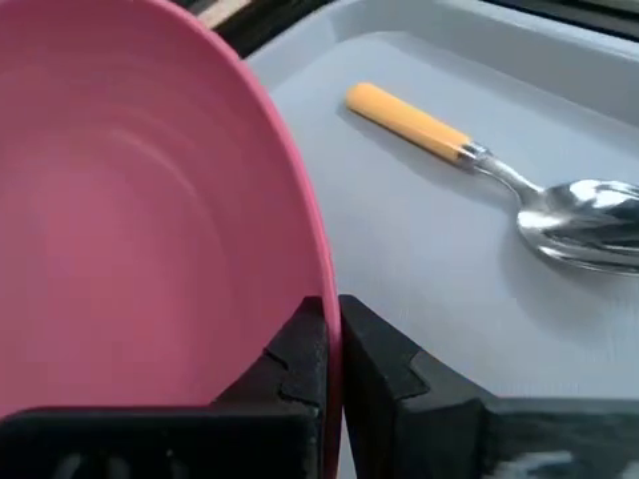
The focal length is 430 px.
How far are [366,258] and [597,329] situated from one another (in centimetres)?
8.5

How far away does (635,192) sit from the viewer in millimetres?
153

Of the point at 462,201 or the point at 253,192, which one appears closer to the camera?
the point at 253,192

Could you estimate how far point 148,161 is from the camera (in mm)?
143

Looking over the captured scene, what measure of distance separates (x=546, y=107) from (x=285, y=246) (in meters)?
0.149

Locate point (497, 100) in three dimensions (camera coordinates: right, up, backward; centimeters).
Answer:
(8.5, 6.7, -21.3)

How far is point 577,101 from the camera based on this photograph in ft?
0.626

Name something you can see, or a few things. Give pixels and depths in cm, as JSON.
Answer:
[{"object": "spoon", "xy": [549, 200], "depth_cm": 16.6}]

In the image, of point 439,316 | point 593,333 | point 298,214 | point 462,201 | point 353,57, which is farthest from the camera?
point 353,57

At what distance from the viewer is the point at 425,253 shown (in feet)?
0.595

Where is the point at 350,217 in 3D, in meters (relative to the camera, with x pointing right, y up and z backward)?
(0.014, 0.010, -0.207)

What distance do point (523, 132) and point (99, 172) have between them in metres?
0.177

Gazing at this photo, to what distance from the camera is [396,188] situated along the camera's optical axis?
0.207 m

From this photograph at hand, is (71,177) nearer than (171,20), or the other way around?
(171,20)

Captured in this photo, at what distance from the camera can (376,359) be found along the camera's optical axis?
0.072m

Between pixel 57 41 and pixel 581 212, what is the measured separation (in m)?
0.192

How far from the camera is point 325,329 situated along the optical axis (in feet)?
0.279

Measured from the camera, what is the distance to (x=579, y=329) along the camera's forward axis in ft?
0.473
